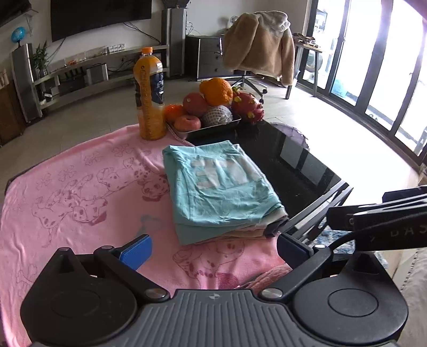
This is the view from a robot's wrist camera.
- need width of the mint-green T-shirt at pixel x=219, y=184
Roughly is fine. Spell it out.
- Nine inches.
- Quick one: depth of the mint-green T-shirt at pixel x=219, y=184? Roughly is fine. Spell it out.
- Sixteen inches.
